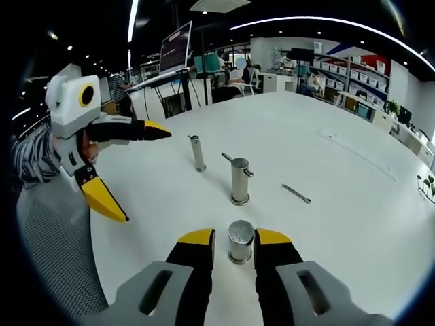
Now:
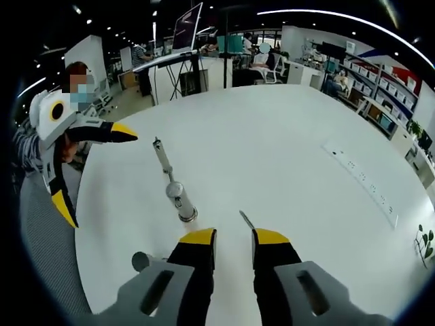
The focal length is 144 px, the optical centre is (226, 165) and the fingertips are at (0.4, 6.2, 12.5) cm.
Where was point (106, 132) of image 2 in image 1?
[138, 128]
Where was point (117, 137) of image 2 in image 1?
[150, 134]
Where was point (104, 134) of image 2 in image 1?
[135, 130]
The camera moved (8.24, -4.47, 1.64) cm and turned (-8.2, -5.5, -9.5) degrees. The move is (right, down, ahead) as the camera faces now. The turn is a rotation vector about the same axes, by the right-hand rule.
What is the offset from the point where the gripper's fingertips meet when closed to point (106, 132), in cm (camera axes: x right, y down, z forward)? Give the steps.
In image 1: (138, 128)
Lens distortion: too large to triangulate
Depth by eye ≈ 15.5 cm
Right of the camera ≈ -17.9 cm
Down from the camera ≈ -5.0 cm
From the fingertips = (right, down, depth) - fingertips = (-17.9, -5.0, 15.5) - (0.4, 6.2, 12.5) = (-18.3, -11.2, 3.0) cm
If I closed now, would that point be between the fingertips? no
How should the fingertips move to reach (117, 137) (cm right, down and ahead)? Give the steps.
In image 1: (150, 134)
Lens distortion: too large to triangulate
Depth by eye ≈ 16.7 cm
Right of the camera ≈ -16.2 cm
Down from the camera ≈ -4.2 cm
From the fingertips = (right, down, depth) - fingertips = (-16.2, -4.2, 16.7) - (0.4, 6.2, 12.5) = (-16.6, -10.4, 4.2) cm
If I closed now, would that point be between the fingertips? no
